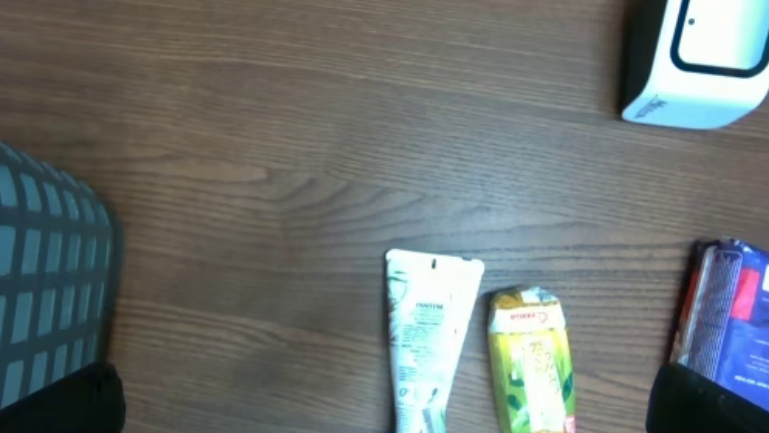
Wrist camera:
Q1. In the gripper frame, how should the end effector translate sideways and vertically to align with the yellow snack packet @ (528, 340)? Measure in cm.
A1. Shift 10.9 cm to the right and 17.1 cm down.

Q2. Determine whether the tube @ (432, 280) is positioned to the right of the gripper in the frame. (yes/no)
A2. yes

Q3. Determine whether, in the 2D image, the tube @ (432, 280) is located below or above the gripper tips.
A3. In the 2D image, the tube @ (432, 280) is above the gripper tips.

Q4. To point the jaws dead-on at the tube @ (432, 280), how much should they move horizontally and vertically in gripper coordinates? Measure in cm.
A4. To center the tube @ (432, 280) on the tool axis, the gripper moves 4.1 cm to the right and 14.4 cm down.

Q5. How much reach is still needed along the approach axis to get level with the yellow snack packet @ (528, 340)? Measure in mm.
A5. Something like 217 mm.

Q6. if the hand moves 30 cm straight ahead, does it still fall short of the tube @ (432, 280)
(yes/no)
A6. no

